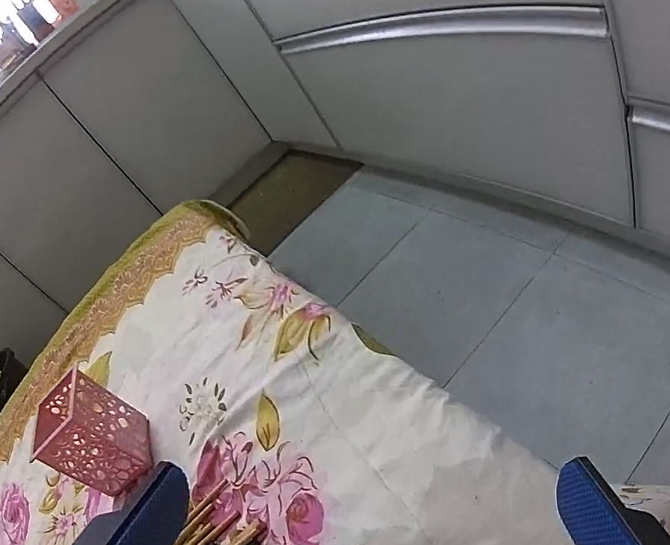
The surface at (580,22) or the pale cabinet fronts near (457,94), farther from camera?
The pale cabinet fronts near (457,94).
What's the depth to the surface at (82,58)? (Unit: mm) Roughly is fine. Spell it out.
One thousand one millimetres.
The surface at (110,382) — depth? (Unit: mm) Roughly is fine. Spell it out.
Five hundred eighteen millimetres.
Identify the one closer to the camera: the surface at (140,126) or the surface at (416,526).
The surface at (416,526).
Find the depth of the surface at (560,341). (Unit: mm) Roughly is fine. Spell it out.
Five hundred ninety-seven millimetres.
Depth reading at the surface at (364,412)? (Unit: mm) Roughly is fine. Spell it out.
Three hundred three millimetres.
